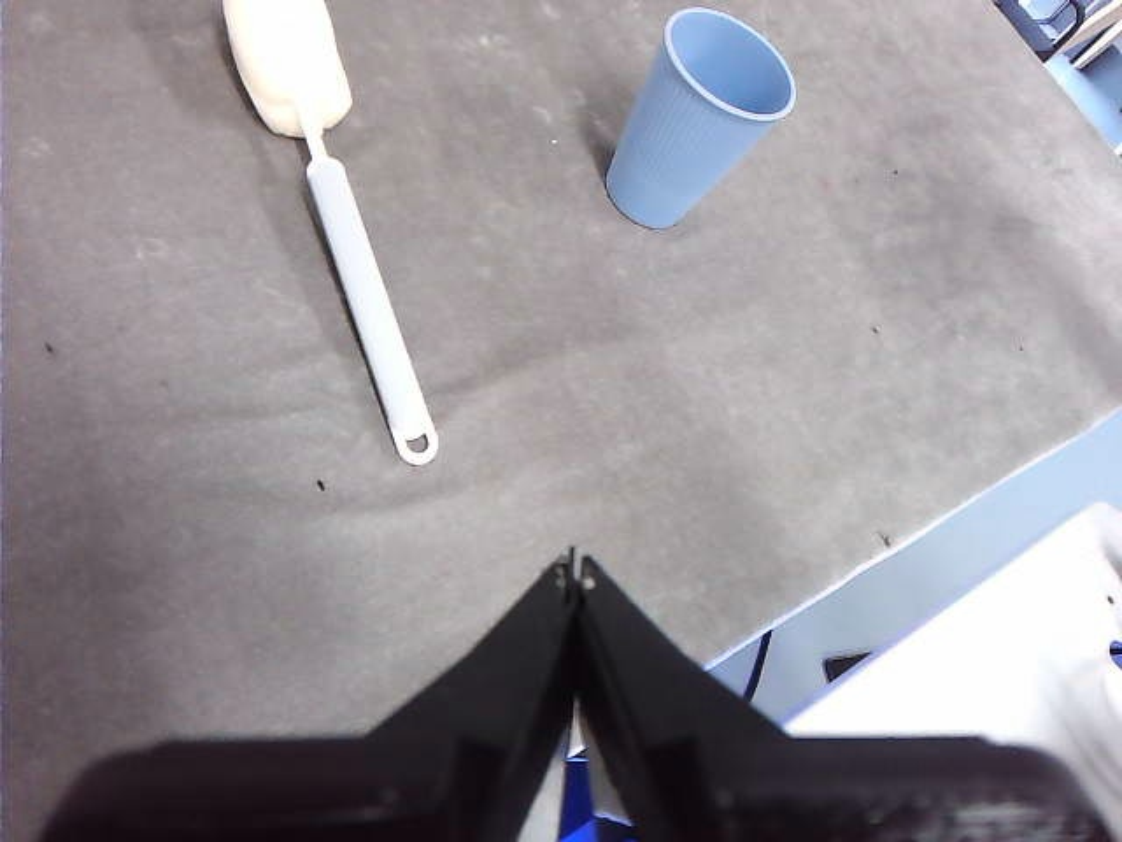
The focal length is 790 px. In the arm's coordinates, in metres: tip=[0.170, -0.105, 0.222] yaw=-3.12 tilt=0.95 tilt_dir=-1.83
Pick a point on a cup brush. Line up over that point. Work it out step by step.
Cup brush: at (351, 262)
Going straight down, the gripper lands at: (371, 766)
Offset right in the image ≈ -0.041 m
Offset up in the image ≈ 0.224 m
Image right, in the arm's axes = (cos(yaw), sin(yaw)) = (cos(-3.12), sin(-3.12)) = (-1.000, -0.022)
Image up, in the arm's axes = (-sin(yaw), cos(yaw)) = (0.022, -1.000)
Move = offset right · image right + offset up · image up = -0.041 · (-1.000, -0.022) + 0.224 · (0.022, -1.000) = (0.046, -0.223) m
Target = tip + move = (0.170, -0.105) + (0.046, -0.223) = (0.216, -0.328) m
Length of the move = √(0.046² + (-0.223)²) = 0.228 m
Already lined up (within 0.02 m)? 0.228 ≥ 0.02, so no
